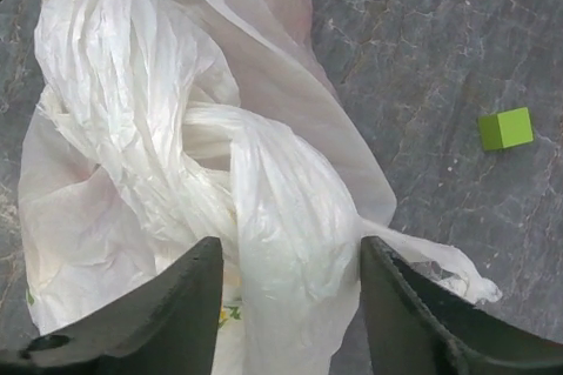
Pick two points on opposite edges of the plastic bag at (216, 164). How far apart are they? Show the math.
True span ≈ 16.3 cm
Edges: (27, 268), (335, 100)
Span in the image = √((335 − 27)² + (268 − 100)²) = 351 px
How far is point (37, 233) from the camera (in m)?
0.237
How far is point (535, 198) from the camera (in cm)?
38.1
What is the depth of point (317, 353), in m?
0.151
